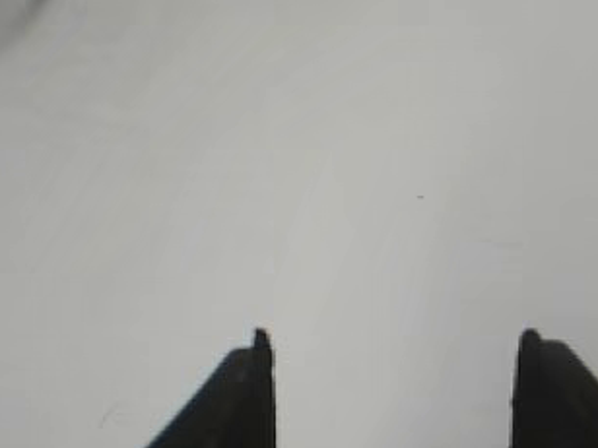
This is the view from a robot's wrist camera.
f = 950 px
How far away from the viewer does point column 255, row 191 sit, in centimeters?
Its depth is about 41.1 cm.

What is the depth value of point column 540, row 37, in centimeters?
Depth: 44.4 cm.

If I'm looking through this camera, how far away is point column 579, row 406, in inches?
I'd say 3.8 in.

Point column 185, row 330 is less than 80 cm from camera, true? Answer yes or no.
yes

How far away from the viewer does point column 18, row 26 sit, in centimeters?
It's 47.5 cm away.

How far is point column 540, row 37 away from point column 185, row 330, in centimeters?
Around 21.6 cm, point to point.

